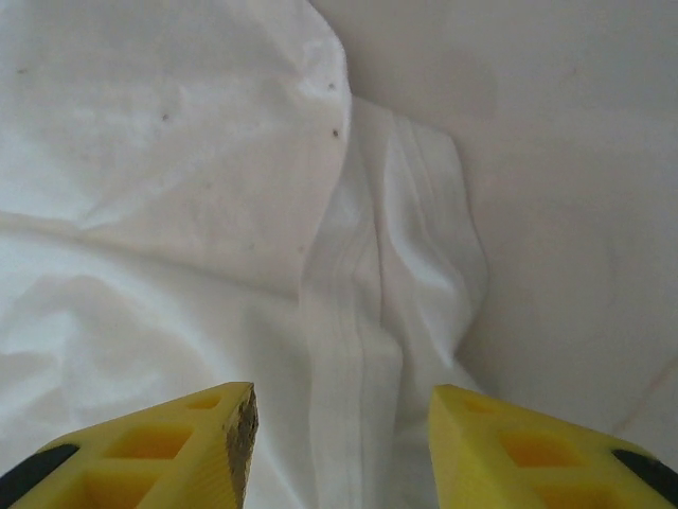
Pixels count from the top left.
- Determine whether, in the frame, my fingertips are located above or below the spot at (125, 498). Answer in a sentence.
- The fingertips appear above the spot at (125, 498) in the frame.
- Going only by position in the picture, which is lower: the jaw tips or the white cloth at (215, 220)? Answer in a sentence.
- The jaw tips are lower in the picture.
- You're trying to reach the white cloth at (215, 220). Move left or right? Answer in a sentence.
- To grasp the white cloth at (215, 220), the jaws have to slide left.
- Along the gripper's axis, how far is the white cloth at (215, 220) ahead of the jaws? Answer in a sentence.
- The fingertips would draw even with the white cloth at (215, 220) after a forward move of 97 mm.
